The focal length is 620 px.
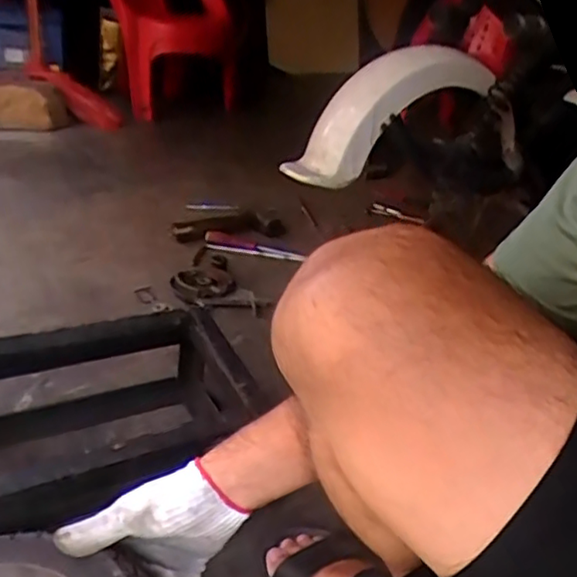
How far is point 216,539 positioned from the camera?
50.5 cm

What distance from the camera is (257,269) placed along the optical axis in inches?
54.54

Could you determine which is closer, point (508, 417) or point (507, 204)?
point (508, 417)

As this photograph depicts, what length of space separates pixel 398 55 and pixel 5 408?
0.828 meters

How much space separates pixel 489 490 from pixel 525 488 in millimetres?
17

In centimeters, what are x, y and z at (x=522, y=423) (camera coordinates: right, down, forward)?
(10.8, 6.2, 28.5)

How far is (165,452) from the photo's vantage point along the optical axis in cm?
63.6

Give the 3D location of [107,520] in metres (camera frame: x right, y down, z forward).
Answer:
(-0.140, 0.180, 0.479)

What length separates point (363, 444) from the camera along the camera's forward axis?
0.976 ft

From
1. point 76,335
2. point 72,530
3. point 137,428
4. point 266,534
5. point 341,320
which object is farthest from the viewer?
point 137,428

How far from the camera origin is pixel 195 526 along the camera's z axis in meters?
0.485

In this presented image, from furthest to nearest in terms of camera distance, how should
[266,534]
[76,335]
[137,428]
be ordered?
[137,428] > [76,335] > [266,534]

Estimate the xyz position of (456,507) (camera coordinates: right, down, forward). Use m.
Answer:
(0.081, 0.105, 0.295)

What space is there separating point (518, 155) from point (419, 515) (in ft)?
3.497

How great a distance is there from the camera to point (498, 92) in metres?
1.077

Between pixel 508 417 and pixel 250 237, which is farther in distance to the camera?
pixel 250 237

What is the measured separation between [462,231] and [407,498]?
1.194 meters

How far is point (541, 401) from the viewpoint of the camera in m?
0.286

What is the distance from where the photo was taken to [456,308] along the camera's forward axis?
28.7 cm

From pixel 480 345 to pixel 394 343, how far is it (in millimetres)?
41

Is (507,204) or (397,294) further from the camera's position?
(507,204)

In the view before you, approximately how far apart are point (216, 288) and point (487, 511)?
3.332 ft

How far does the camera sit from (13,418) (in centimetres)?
82.5
